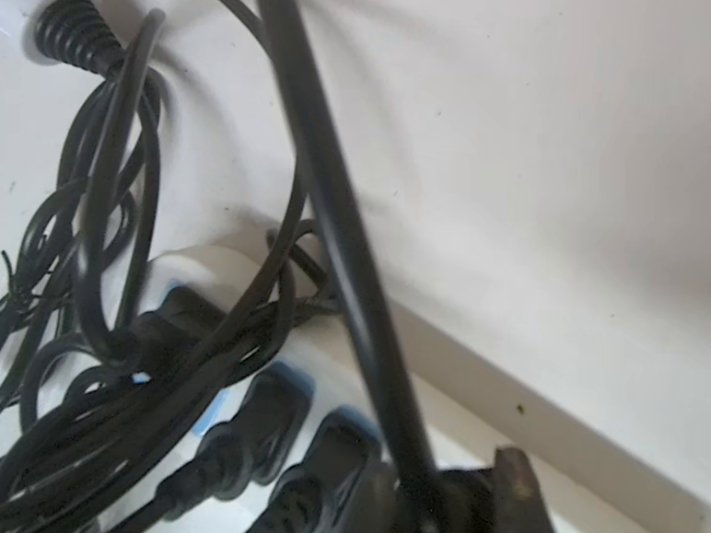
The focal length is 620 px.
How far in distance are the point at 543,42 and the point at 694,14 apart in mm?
47

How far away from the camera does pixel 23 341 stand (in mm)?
247

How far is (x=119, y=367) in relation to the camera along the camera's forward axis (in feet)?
0.58

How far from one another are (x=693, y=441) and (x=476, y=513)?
126mm

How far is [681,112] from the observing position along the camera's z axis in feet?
0.58

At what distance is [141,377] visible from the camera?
0.595 ft

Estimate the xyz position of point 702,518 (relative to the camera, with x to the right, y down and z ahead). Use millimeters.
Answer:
(103, 67, 185)

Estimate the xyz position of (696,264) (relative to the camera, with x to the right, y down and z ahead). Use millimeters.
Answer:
(104, -1, 179)

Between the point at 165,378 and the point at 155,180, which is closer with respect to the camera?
the point at 165,378

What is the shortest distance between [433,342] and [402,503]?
0.12 metres

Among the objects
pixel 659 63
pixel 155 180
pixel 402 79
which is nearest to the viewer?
pixel 659 63

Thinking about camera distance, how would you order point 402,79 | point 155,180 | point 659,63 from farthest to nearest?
point 155,180 > point 402,79 > point 659,63

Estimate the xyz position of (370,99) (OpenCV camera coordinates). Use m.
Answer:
(0.006, -0.054, 0.205)

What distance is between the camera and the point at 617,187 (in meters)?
0.18

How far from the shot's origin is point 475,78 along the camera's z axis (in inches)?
7.64

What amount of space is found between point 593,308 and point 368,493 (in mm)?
122

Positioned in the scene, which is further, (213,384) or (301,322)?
(301,322)

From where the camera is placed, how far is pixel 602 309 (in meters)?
0.19

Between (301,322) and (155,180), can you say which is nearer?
(301,322)

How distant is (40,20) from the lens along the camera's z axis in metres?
0.22

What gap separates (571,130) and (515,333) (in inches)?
2.47

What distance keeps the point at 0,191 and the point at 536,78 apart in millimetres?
207

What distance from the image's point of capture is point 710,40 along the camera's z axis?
0.563 feet
